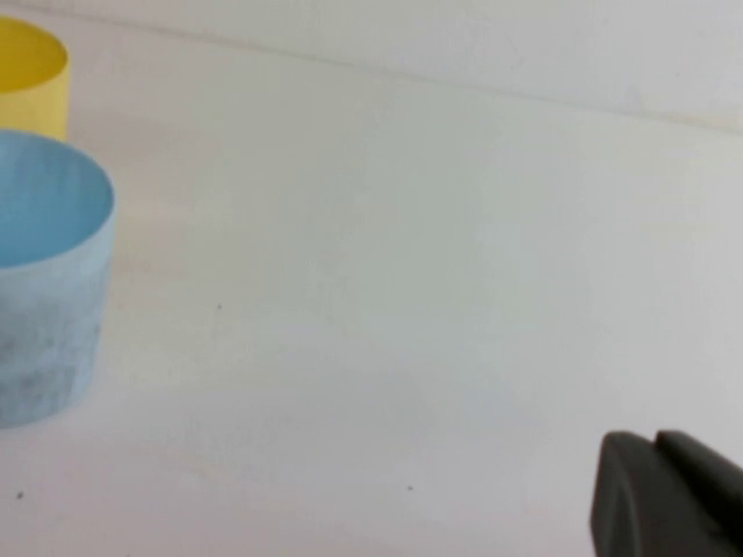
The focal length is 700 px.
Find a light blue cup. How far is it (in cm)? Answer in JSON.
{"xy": [47, 279], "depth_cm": 20.7}
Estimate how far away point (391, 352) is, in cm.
33.8
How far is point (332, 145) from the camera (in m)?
0.47
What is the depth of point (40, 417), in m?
0.26
